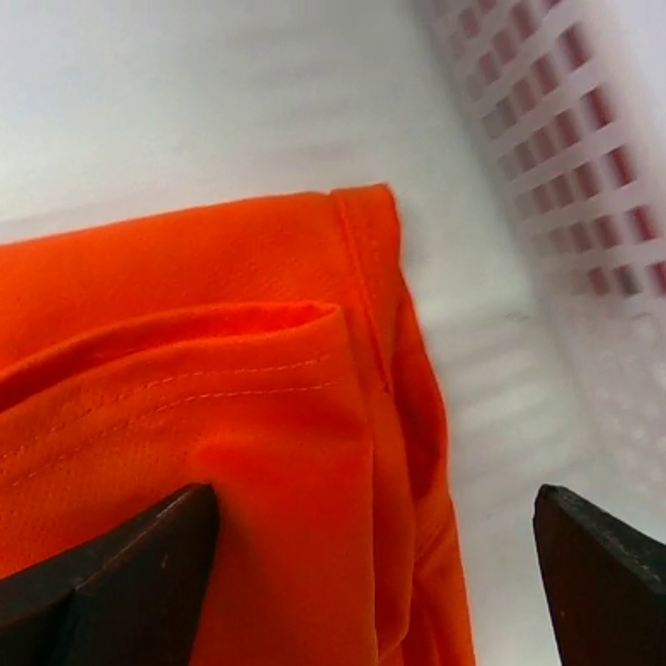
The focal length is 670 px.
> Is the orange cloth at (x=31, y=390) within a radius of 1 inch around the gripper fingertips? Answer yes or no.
No.
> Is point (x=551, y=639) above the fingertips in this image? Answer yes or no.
No.
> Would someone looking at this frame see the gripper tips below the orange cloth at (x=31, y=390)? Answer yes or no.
Yes.
